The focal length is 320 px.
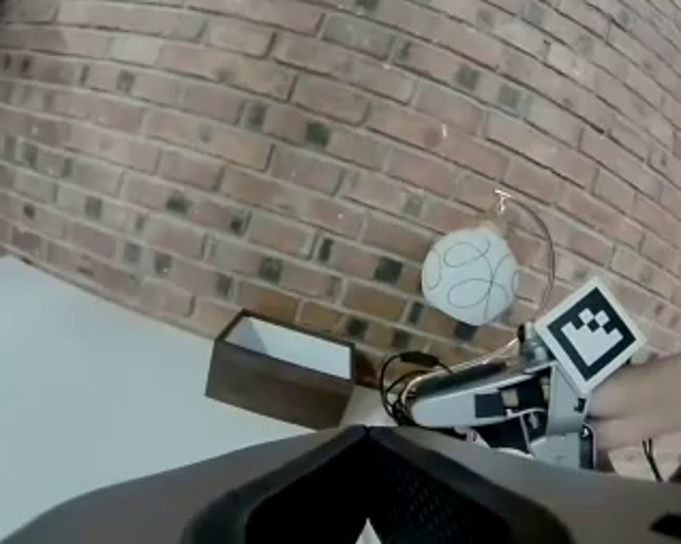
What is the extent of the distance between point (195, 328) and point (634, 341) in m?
0.628

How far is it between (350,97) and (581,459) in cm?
54.3

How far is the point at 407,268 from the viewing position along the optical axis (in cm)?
54.3

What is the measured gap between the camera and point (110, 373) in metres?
0.404

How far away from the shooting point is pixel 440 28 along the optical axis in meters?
0.440

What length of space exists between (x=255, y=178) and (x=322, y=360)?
321 mm

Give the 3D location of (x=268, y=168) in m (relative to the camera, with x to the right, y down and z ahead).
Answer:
(-0.118, -0.168, 0.508)

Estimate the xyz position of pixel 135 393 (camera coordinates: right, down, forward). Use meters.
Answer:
(-0.280, 0.164, 0.392)

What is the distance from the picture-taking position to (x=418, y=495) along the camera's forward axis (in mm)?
77

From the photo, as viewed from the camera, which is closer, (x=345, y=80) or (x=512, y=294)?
(x=512, y=294)

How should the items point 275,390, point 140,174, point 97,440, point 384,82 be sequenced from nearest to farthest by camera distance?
1. point 97,440
2. point 275,390
3. point 384,82
4. point 140,174

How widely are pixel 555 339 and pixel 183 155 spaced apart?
1.881ft

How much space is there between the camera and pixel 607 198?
19.56 inches

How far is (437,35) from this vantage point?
44.4cm

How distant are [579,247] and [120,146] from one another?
34.07 inches

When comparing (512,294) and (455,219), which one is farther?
(455,219)

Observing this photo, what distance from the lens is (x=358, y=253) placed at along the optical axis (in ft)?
1.766

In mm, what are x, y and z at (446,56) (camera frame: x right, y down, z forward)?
(168, -354, 452)

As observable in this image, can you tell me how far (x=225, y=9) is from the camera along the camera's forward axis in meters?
0.441

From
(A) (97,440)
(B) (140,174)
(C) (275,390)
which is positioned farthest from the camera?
(B) (140,174)

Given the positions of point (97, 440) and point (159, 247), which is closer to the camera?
point (97, 440)

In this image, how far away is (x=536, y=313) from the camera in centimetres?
55.9

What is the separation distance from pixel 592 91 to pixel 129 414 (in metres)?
0.897
